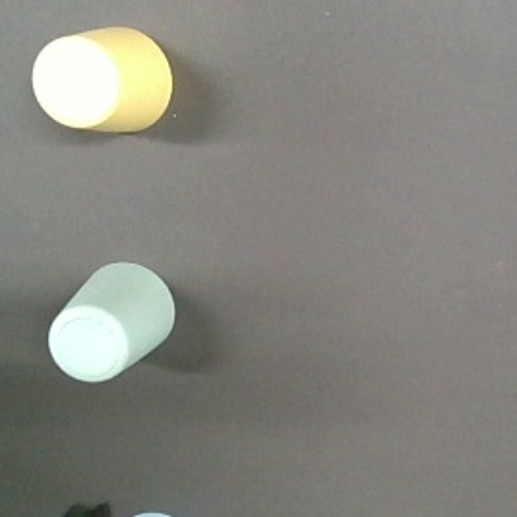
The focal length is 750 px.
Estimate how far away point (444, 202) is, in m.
0.56
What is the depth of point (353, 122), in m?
0.55
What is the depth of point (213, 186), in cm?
56.7
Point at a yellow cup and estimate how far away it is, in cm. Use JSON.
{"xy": [105, 78], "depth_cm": 46.7}
